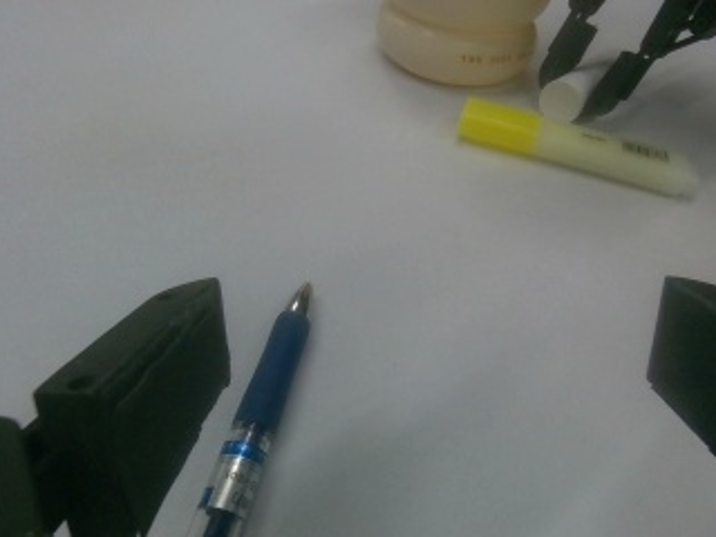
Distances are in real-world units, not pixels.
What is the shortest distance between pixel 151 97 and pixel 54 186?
79 mm

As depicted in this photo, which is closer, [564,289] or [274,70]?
[564,289]

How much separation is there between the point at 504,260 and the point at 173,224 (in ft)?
0.438

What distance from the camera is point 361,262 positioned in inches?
7.46

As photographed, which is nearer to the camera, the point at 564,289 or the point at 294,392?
the point at 294,392

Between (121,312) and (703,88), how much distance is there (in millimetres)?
383

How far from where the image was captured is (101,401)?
0.061 metres

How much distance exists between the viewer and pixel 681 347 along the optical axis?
7.9 cm

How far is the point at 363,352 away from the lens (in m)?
0.162

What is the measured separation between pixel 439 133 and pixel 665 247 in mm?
124

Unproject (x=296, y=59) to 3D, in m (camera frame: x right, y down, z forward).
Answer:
(-0.038, -0.130, 0.304)

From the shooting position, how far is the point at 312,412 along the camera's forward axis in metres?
0.146

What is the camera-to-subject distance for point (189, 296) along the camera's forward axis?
87 millimetres

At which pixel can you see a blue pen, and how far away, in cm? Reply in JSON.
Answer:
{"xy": [265, 403], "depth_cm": 13.6}

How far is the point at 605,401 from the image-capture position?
0.153 meters

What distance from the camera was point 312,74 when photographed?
29.3 centimetres

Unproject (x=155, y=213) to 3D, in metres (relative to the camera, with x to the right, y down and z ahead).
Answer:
(-0.081, -0.022, 0.202)

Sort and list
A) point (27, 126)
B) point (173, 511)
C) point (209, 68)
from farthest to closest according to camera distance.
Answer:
point (209, 68), point (27, 126), point (173, 511)
